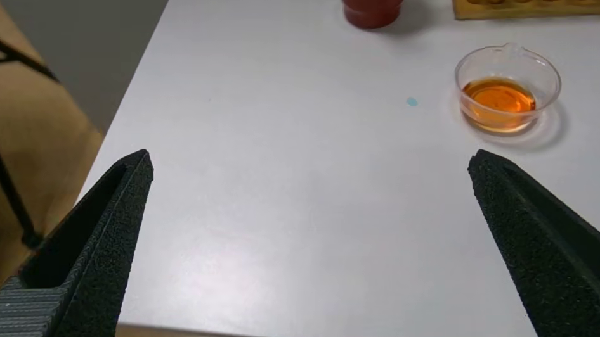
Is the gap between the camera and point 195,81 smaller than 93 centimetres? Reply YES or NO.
YES
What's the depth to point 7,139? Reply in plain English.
The depth is 159.4 centimetres.
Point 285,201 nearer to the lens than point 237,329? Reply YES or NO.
NO
